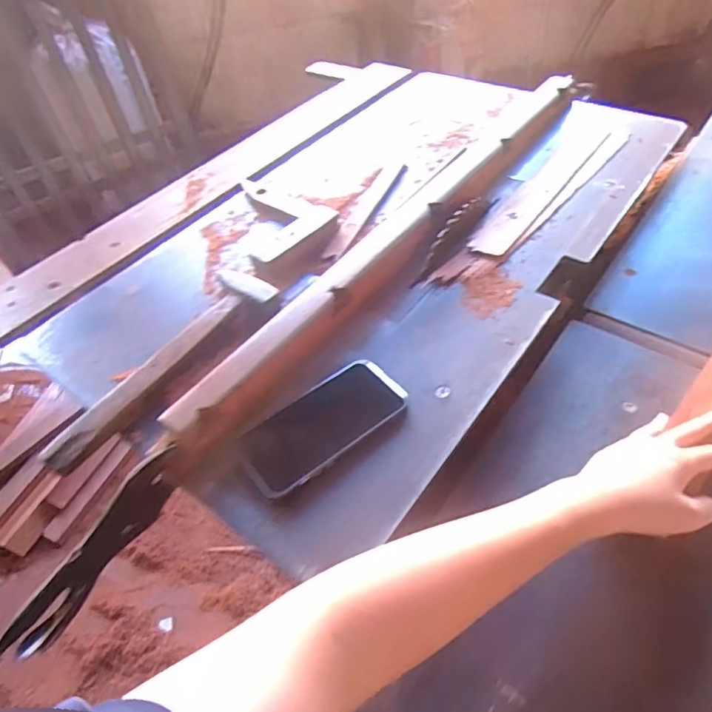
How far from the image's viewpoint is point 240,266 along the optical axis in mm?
684

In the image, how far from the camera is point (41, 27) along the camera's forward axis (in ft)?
5.688

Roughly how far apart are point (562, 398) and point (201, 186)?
628 mm

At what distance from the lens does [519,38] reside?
2247 millimetres

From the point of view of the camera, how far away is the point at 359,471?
0.466 metres

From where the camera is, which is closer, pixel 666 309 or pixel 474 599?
pixel 474 599

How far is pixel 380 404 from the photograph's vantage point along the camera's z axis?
1.662 feet

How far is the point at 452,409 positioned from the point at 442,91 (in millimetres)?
729

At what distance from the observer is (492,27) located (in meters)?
2.121

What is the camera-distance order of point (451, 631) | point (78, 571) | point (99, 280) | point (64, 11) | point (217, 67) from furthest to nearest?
point (217, 67)
point (64, 11)
point (99, 280)
point (78, 571)
point (451, 631)

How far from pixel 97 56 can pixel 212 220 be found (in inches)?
57.04

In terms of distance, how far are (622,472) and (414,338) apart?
9.57 inches

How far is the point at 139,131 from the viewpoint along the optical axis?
6.363ft

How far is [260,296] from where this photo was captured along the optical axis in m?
0.591

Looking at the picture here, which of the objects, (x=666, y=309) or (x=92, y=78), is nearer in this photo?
(x=666, y=309)

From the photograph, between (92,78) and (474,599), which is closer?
(474,599)

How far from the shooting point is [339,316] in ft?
1.907

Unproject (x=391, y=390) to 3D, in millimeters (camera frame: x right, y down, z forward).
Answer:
(36, 34, 518)

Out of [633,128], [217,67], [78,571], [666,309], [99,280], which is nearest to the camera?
[78,571]

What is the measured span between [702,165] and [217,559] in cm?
123.7

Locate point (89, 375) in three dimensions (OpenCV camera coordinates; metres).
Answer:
(-0.305, 0.022, 0.594)

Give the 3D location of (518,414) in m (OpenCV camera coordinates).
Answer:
(0.171, 0.061, 0.547)

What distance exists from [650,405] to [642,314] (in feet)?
0.452
